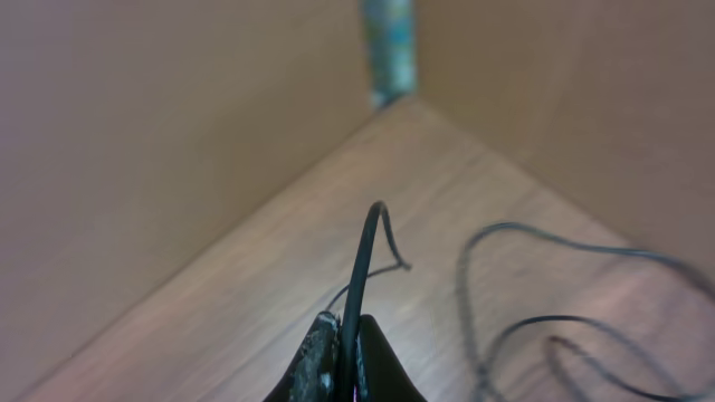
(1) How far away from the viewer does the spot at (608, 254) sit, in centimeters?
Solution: ~42.8 centimeters
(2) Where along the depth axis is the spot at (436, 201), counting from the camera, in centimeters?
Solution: ~50.0 centimeters
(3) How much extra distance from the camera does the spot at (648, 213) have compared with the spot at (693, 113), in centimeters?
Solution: ~9.9 centimeters
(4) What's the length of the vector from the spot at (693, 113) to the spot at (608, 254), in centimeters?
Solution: ~19.8 centimeters
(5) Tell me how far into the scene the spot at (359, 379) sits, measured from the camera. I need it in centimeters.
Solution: ~6.7 centimeters
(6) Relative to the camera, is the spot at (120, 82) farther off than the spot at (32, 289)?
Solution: no
